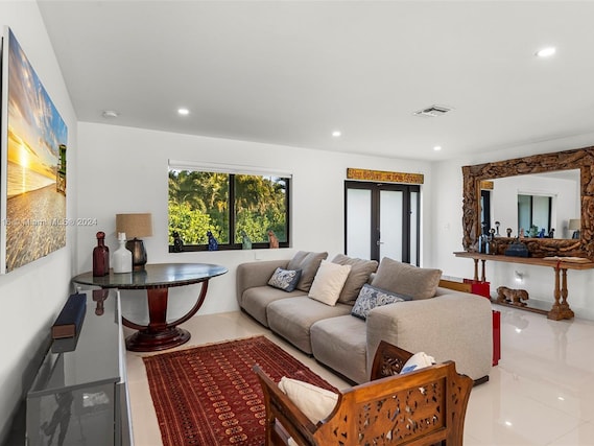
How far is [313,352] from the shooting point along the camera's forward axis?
3068 mm

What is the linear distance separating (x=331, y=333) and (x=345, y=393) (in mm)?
1690

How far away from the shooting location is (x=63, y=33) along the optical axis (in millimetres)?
2125

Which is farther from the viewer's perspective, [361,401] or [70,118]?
[70,118]

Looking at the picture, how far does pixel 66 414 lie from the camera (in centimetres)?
109

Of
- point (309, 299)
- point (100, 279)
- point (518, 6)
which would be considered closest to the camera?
point (518, 6)

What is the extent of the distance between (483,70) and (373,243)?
152 inches

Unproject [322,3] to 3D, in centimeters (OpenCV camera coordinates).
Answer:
(13, -114, 182)

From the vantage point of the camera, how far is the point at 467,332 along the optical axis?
2.60 meters

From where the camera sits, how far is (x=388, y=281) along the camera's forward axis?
10.1 feet

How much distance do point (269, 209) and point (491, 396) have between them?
3524mm

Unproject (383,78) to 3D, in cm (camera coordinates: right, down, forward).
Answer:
(69, -114, 277)

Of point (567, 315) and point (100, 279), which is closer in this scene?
point (100, 279)

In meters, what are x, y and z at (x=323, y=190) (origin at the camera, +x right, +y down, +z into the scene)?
(0.41, -0.51, 5.52)

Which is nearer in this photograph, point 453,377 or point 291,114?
point 453,377

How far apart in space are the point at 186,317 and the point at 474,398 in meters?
2.80

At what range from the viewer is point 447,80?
9.20ft

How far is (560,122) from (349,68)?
9.70 ft

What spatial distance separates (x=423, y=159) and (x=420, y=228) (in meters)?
1.29

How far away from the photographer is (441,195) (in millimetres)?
6531

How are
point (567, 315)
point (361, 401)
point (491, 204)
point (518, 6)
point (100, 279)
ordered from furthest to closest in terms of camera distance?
1. point (491, 204)
2. point (567, 315)
3. point (100, 279)
4. point (518, 6)
5. point (361, 401)

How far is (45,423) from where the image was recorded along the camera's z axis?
3.47 feet

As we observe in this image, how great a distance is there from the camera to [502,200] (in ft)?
18.0
